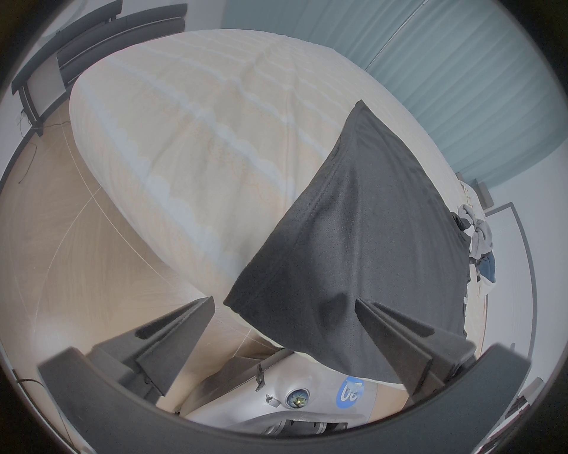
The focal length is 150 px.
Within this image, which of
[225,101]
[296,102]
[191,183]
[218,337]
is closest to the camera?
[191,183]

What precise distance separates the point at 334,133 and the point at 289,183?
4.89 inches

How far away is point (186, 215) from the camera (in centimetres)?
9.5

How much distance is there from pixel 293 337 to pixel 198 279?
0.082 meters

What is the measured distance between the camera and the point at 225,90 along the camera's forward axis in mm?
138

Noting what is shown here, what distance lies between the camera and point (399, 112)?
47.7cm

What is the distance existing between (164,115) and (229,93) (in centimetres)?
8.0

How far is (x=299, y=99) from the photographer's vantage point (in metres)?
0.183

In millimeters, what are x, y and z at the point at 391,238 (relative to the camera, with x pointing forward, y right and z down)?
(152, 124, 12)

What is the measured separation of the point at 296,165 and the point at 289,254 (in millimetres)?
84

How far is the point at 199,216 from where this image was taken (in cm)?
9.7

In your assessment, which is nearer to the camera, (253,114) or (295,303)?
(295,303)

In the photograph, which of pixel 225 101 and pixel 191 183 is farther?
pixel 225 101

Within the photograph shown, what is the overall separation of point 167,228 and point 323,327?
0.456ft

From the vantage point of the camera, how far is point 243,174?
116mm

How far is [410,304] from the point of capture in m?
0.138

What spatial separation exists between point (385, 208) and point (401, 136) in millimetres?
343

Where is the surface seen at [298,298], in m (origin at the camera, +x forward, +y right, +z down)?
(0.104, 0.012, 0.050)

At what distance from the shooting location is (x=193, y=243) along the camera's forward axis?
95 mm

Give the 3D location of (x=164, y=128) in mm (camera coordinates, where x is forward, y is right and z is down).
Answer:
(101, -105, -89)

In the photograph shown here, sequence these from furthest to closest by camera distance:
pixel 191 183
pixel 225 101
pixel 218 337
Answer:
pixel 218 337
pixel 225 101
pixel 191 183

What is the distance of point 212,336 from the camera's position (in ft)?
1.334

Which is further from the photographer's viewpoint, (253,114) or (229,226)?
(253,114)
